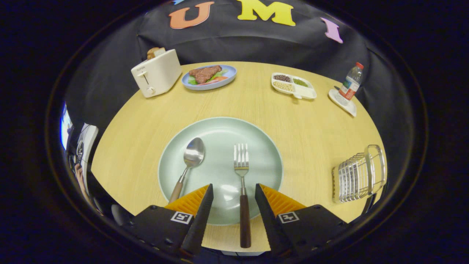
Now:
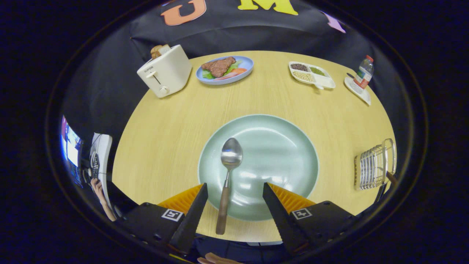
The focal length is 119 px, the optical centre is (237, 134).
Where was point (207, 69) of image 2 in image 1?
[193, 75]
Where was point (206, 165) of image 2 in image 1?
[168, 161]
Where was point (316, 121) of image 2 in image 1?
[288, 128]
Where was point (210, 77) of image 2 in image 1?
[194, 83]
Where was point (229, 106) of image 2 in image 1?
[203, 110]
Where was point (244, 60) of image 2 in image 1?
[230, 69]
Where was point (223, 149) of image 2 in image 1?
[187, 148]
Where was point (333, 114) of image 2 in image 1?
[310, 122]
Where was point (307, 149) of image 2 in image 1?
[272, 154]
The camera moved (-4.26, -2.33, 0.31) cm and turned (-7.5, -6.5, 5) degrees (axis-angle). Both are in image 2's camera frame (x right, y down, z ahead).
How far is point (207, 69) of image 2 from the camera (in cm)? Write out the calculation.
In image 1: (193, 75)
Lens distortion: too large to triangulate
Depth ≈ 34.5 cm
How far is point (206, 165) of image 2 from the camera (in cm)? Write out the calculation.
In image 1: (168, 161)
Lens distortion: too large to triangulate
Depth ≈ 19.6 cm
